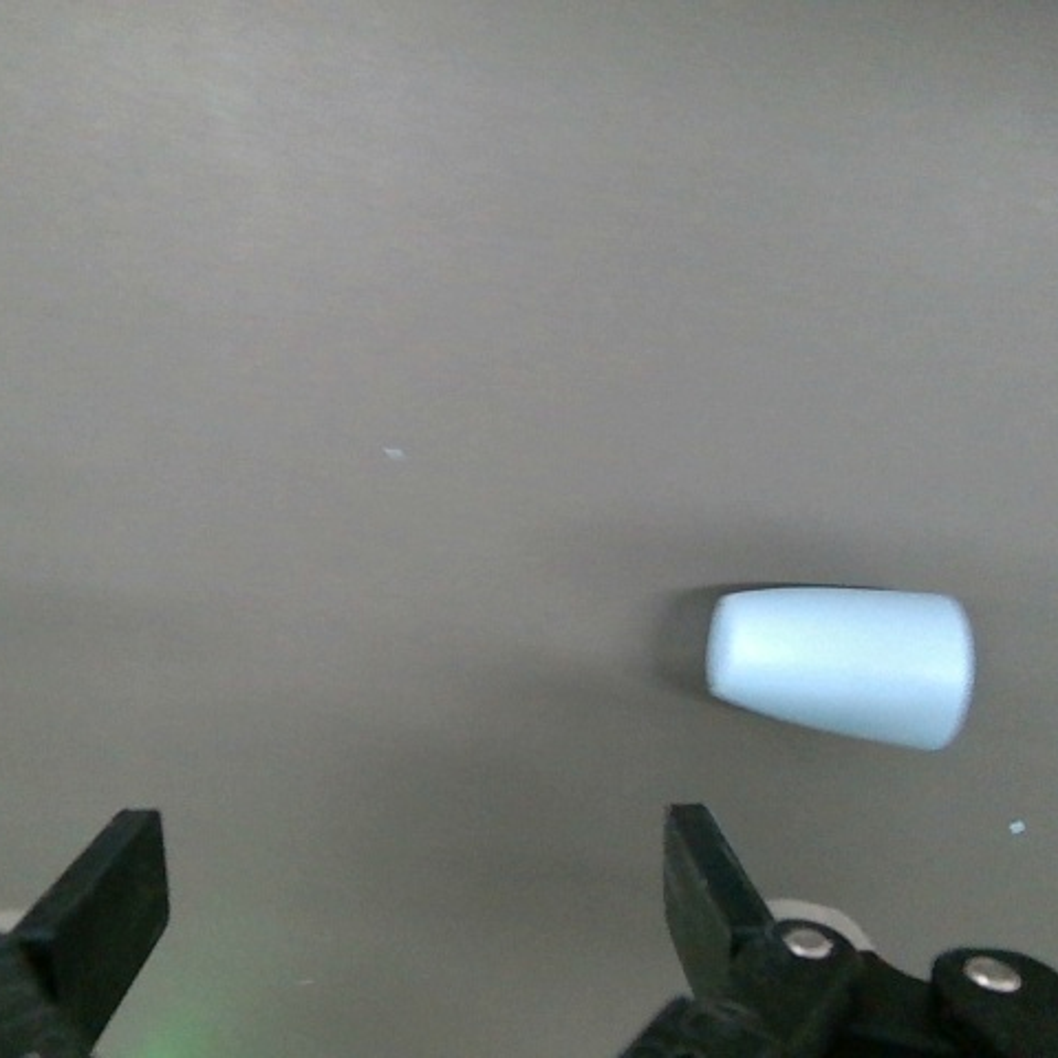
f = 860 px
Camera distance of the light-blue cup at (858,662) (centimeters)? 39
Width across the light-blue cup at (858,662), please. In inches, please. 3
